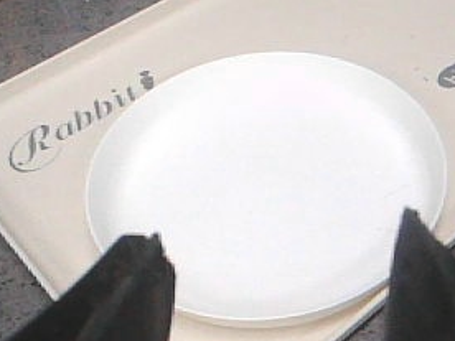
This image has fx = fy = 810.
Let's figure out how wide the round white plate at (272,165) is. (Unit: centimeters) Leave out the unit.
17.8
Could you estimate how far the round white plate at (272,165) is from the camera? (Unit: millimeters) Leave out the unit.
433
